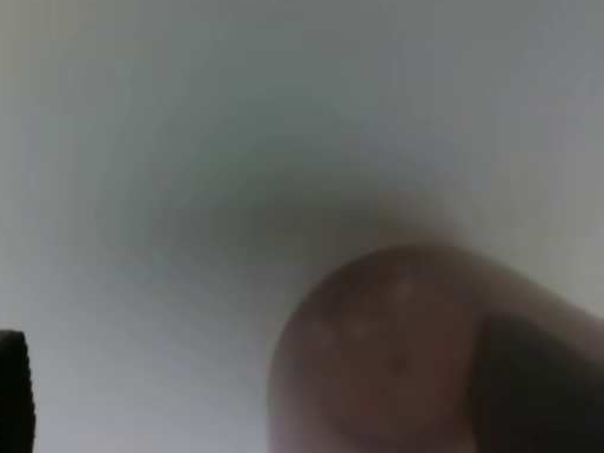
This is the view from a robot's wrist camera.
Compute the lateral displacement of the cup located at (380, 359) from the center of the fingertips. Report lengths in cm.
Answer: Right 2.8 cm.
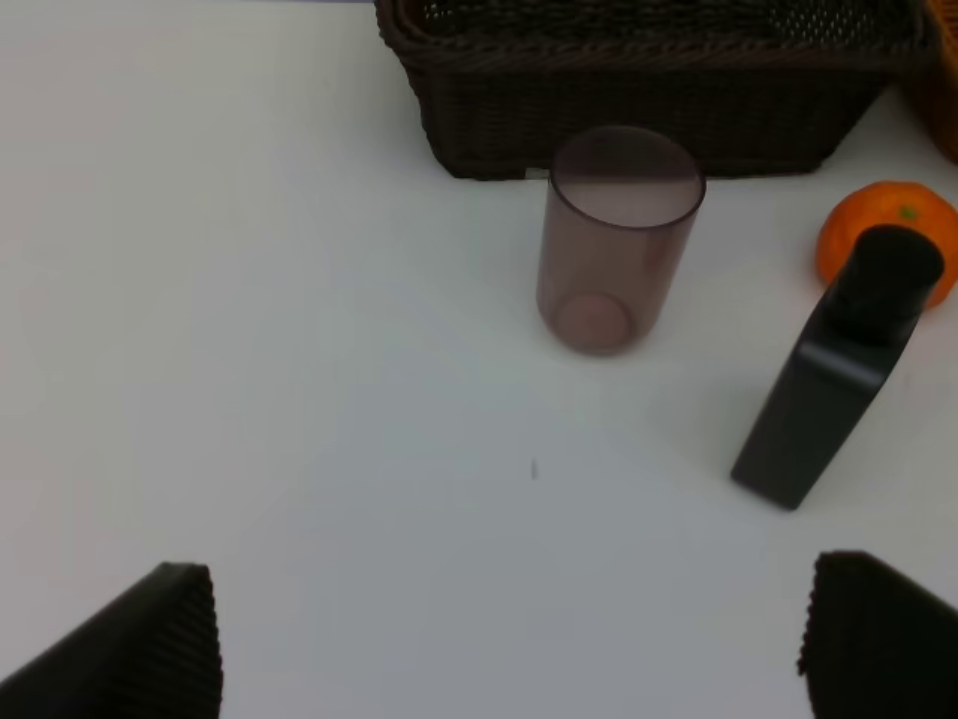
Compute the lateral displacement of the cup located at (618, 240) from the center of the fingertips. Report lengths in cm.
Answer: Right 5.4 cm.
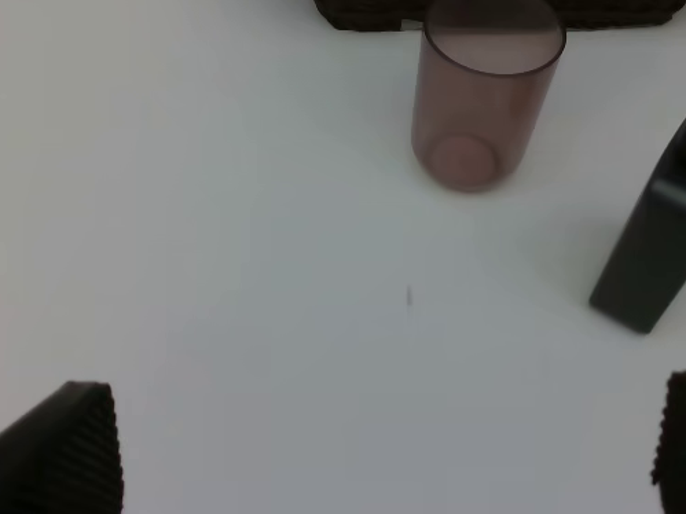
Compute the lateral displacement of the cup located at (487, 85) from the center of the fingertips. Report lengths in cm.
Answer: Right 5.4 cm.
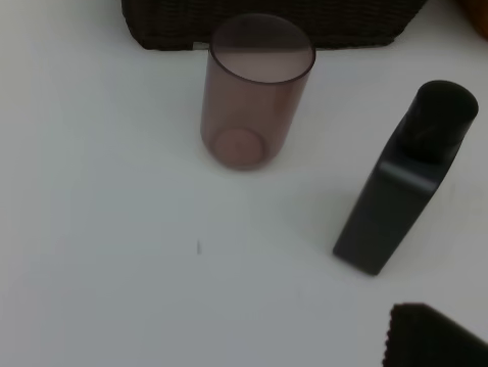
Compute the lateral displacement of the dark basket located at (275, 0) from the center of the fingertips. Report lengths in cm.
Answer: Right 8.2 cm.
